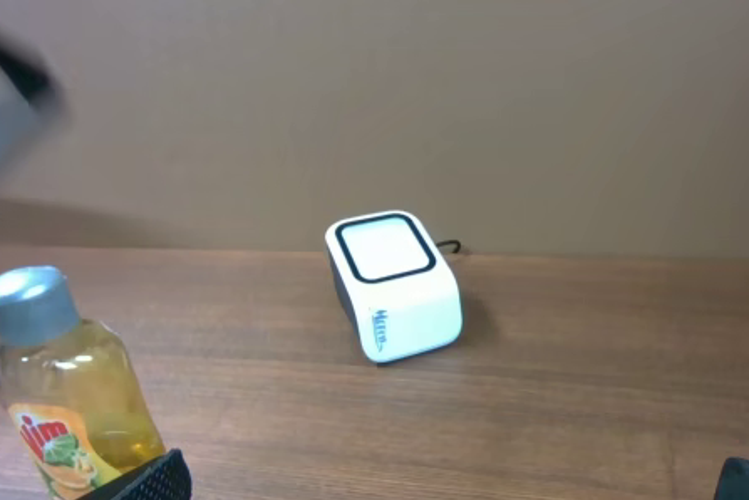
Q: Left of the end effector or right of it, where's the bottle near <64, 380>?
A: Left.
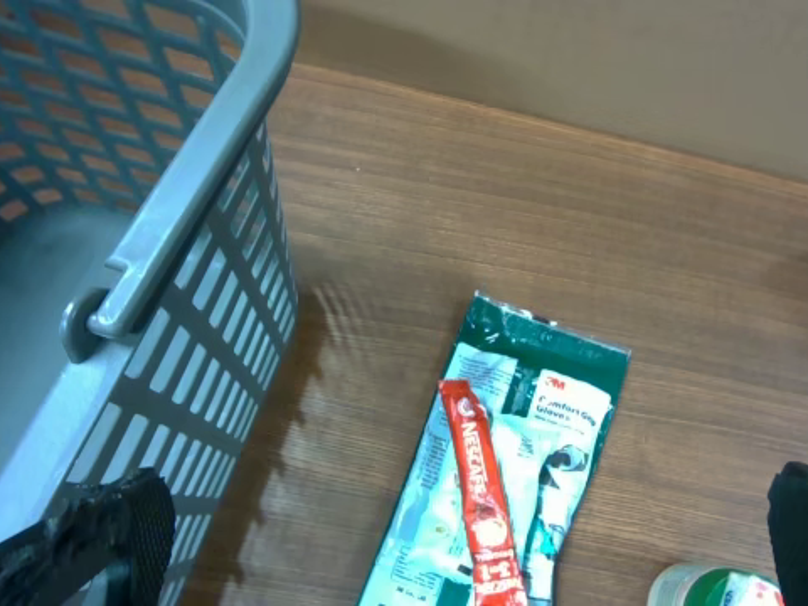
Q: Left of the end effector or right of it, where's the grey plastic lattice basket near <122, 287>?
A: Left.
